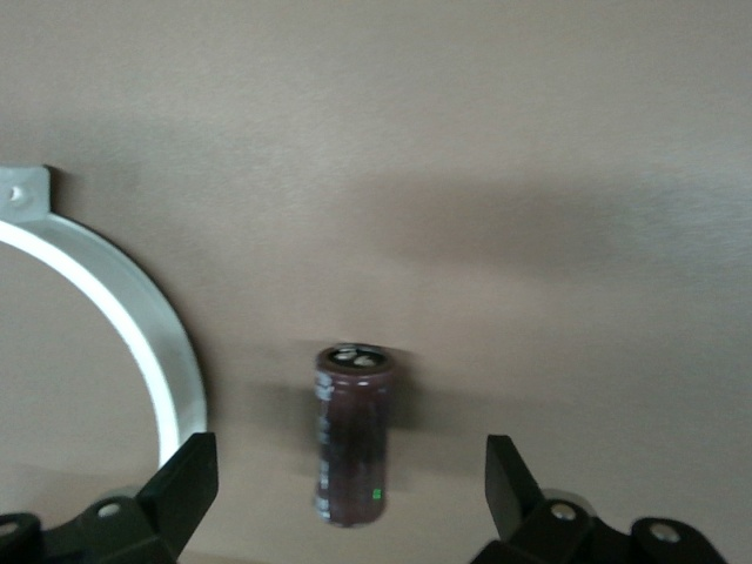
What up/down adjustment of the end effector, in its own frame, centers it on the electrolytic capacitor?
up 1.0 centimetres
